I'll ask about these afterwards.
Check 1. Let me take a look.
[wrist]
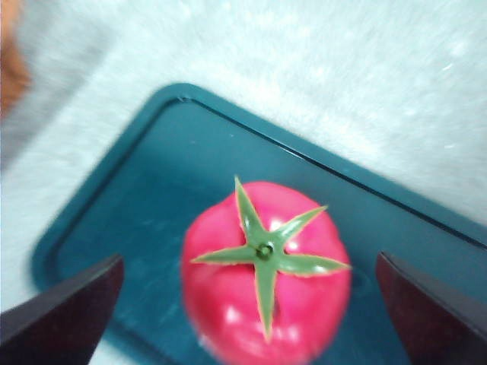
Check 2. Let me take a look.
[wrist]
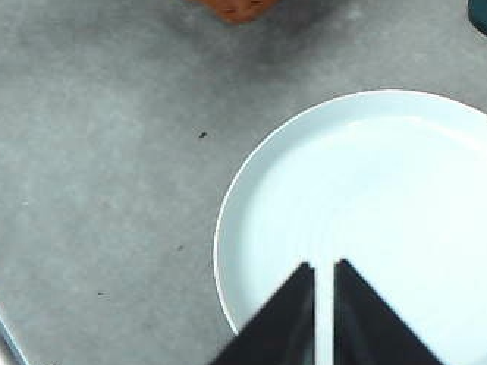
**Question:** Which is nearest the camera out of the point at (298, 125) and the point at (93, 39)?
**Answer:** That would be the point at (298, 125).

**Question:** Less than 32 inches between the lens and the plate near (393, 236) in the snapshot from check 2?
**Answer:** yes

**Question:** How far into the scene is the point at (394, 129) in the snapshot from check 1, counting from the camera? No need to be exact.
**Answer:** Somewhere near 9 inches.

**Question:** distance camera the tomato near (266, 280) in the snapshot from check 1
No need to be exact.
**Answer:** About 5 inches from the camera.

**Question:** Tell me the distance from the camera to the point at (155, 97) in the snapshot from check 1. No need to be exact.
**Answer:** Around 9 inches.

